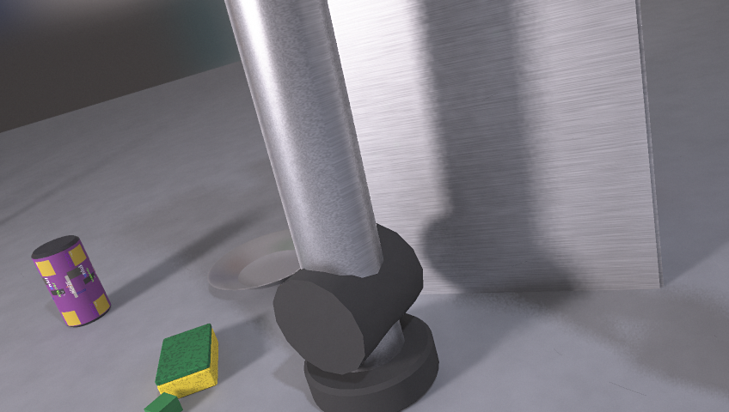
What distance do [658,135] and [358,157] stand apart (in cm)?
69.1

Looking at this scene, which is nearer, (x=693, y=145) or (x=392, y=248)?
(x=392, y=248)

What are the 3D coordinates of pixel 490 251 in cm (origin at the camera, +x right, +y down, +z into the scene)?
(13.6, 4.9, 62.5)

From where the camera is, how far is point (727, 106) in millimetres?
992

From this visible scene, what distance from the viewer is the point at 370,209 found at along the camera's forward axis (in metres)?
0.488

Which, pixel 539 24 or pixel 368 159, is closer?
pixel 539 24

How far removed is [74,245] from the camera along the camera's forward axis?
2.687 feet

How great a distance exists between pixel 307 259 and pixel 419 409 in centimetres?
16.5

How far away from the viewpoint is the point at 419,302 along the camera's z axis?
666 mm

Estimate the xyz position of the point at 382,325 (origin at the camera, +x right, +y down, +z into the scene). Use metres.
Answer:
(0.016, 0.102, 0.492)

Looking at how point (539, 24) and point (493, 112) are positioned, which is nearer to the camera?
point (539, 24)

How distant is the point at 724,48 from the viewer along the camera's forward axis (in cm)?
133.7

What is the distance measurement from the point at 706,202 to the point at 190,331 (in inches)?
25.21

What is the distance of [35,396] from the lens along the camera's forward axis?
0.693 m

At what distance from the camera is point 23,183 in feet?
6.886

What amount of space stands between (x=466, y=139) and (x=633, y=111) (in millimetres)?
153

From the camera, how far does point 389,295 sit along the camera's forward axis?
499 mm
